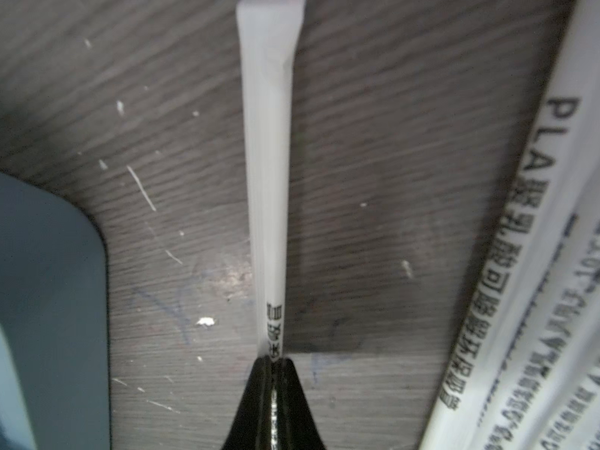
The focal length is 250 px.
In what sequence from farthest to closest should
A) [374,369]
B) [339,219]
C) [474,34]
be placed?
[374,369]
[339,219]
[474,34]

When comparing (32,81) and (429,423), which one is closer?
(32,81)

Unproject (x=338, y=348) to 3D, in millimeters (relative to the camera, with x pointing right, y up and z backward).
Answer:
(14, -44, -98)

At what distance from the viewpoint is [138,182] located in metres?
0.085

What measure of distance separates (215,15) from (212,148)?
3.1 centimetres

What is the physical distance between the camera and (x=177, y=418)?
139 millimetres

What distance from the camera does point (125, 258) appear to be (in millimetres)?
100

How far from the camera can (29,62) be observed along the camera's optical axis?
0.244 feet

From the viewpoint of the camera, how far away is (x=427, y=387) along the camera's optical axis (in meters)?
0.097

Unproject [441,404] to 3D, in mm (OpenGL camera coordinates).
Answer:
(51, -61, -95)

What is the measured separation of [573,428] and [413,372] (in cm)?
4.7

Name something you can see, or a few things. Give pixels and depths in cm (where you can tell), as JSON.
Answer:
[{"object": "table", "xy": [380, 195], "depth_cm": 7.3}, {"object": "single straw", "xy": [267, 175]}, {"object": "storage box", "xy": [30, 273], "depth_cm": 7.3}]

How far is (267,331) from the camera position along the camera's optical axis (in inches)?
3.41

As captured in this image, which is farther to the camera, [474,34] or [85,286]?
[85,286]

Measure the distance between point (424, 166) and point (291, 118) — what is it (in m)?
0.037

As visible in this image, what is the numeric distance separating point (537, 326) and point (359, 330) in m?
0.049

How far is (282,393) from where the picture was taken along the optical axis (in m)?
0.075

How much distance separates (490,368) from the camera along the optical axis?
84 mm
